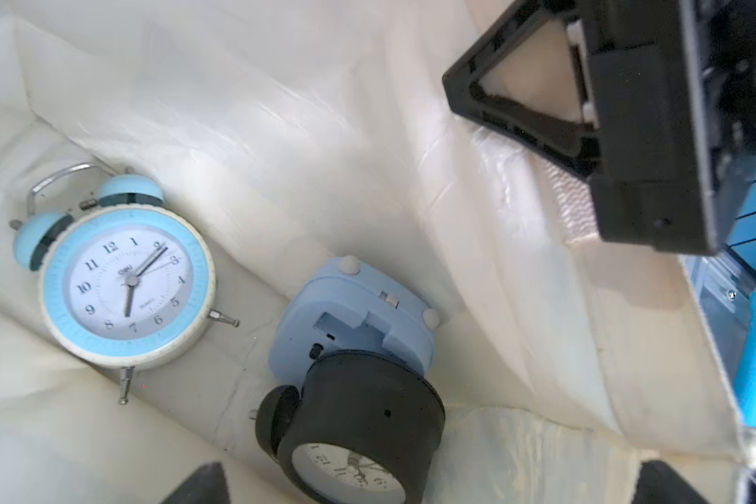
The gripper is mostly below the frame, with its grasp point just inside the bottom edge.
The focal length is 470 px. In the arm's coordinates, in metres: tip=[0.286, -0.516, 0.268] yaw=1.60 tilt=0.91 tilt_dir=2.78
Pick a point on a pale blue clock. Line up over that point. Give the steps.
Pale blue clock: at (353, 318)
Spot straight below the gripper: (283, 437)
Error right in the picture ≈ 0.029 m
Error up in the picture ≈ 0.058 m
Picture right, in the arm's axes = (cos(yaw), sin(yaw)) = (cos(1.60), sin(1.60)) = (-0.029, 1.000)
Picture up, in the arm's axes = (-sin(yaw), cos(yaw)) = (-1.000, -0.029)
Move = error right · picture right + error up · picture up = 0.029 · (-0.029, 1.000) + 0.058 · (-1.000, -0.029) = (-0.059, 0.027) m
Target = tip + move = (0.286, -0.516) + (-0.059, 0.027) = (0.227, -0.489) m
Length of the move = √((-0.059)² + 0.027²) = 0.065 m
Lined up before moving (within 0.02 m)? 0.065 ≥ 0.02, so no
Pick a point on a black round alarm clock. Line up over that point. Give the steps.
Black round alarm clock: at (361, 450)
Spot straight below the gripper: (283, 437)
Error right in the picture ≈ 0.031 m
Error up in the picture ≈ -0.005 m
Picture right, in the arm's axes = (cos(yaw), sin(yaw)) = (cos(1.60), sin(1.60)) = (-0.029, 1.000)
Picture up, in the arm's axes = (-sin(yaw), cos(yaw)) = (-1.000, -0.029)
Move = error right · picture right + error up · picture up = 0.031 · (-0.029, 1.000) + (-0.005) · (-1.000, -0.029) = (0.004, 0.031) m
Target = tip + move = (0.286, -0.516) + (0.004, 0.031) = (0.290, -0.485) m
Length of the move = √(0.004² + 0.031²) = 0.031 m
Lined up before moving (within 0.02 m)? 0.031 ≥ 0.02, so no
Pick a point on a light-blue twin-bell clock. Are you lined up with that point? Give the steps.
Light-blue twin-bell clock: at (126, 282)
Spot straight below the gripper: (283, 437)
Error right in the picture ≈ -0.089 m
Error up in the picture ≈ 0.075 m
Picture right, in the arm's axes = (cos(yaw), sin(yaw)) = (cos(1.60), sin(1.60)) = (-0.029, 1.000)
Picture up, in the arm's axes = (-sin(yaw), cos(yaw)) = (-1.000, -0.029)
Move = error right · picture right + error up · picture up = -0.089 · (-0.029, 1.000) + 0.075 · (-1.000, -0.029) = (-0.072, -0.091) m
Target = tip + move = (0.286, -0.516) + (-0.072, -0.091) = (0.214, -0.607) m
Length of the move = √((-0.072)² + (-0.091)²) = 0.116 m
Lined up (within 0.02 m)? 0.116 ≥ 0.02, so no
